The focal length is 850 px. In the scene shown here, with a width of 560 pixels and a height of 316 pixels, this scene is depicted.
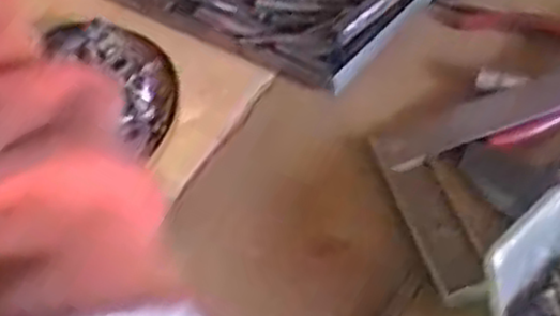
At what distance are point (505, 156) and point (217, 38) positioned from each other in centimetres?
21.0

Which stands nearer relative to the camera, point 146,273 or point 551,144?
point 146,273

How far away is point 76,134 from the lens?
26.1cm

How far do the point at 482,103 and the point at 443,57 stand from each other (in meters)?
0.055

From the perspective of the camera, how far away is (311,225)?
479 millimetres

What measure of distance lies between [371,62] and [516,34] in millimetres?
93

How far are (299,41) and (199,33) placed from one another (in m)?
0.075

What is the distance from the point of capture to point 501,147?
0.479m

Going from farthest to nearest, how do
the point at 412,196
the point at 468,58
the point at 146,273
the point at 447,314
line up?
the point at 468,58 → the point at 412,196 → the point at 447,314 → the point at 146,273

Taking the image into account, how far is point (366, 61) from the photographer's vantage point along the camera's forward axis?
534mm

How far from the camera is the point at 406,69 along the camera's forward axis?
0.534 m

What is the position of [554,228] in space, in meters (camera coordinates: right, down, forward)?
(0.130, 0.033, 0.406)

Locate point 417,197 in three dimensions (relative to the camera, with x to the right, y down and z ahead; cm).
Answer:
(7.5, 2.1, 46.5)

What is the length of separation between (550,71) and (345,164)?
13.4cm

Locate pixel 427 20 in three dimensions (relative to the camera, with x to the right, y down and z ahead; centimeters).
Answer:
(9.8, -9.1, 56.1)

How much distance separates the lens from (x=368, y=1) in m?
0.543

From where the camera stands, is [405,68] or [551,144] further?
[405,68]

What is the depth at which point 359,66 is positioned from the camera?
528 mm

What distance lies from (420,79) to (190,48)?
0.157 metres

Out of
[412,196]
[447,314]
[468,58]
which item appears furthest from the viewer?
[468,58]

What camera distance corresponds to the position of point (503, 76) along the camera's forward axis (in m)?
0.502

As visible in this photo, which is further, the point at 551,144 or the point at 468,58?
the point at 468,58

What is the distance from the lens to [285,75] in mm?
543
